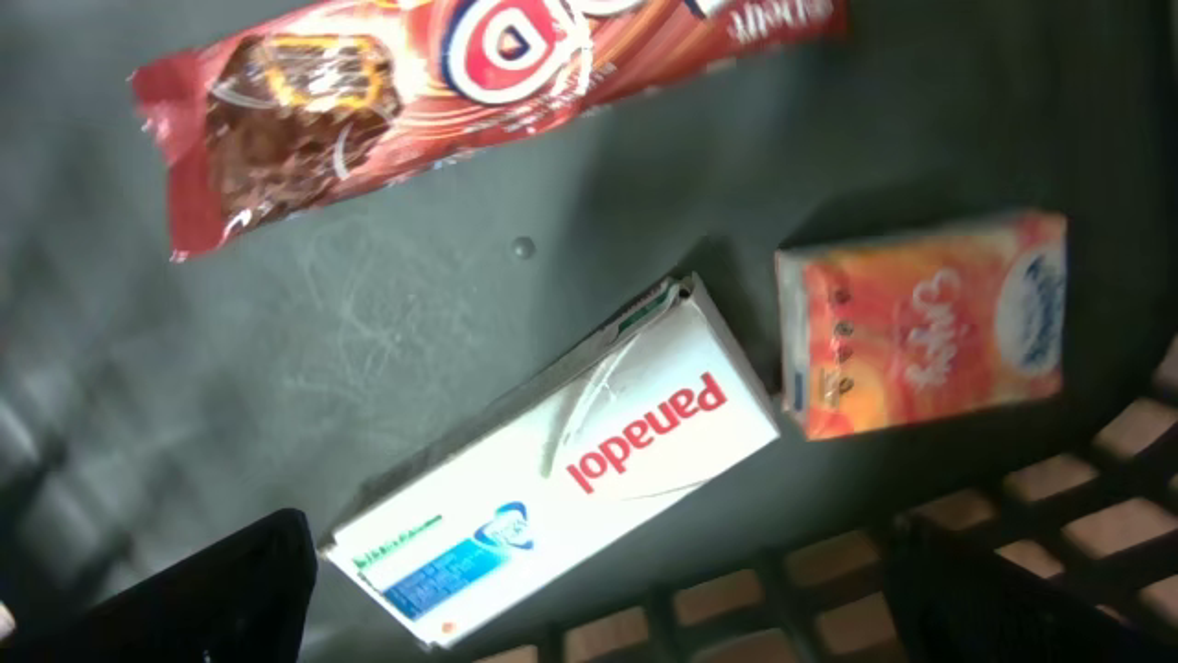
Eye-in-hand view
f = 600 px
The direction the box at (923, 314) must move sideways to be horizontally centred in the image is left.
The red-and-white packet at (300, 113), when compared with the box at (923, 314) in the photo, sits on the left.
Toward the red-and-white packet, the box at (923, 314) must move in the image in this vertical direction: up.
